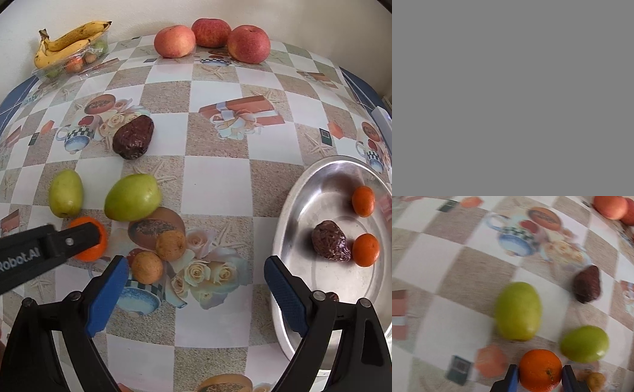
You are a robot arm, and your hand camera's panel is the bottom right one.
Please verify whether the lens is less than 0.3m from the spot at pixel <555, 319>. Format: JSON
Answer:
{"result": true}
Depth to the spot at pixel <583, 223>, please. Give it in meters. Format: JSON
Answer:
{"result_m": 0.20}
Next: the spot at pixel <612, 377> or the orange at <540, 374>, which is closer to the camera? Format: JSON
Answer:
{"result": "orange at <540, 374>"}
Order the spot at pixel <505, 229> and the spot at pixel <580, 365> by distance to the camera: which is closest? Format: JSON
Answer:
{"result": "spot at pixel <580, 365>"}
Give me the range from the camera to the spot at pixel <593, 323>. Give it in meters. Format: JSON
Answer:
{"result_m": 0.16}
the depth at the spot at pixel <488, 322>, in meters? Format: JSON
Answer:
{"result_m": 0.13}
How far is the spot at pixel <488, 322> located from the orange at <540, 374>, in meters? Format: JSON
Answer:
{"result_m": 0.06}
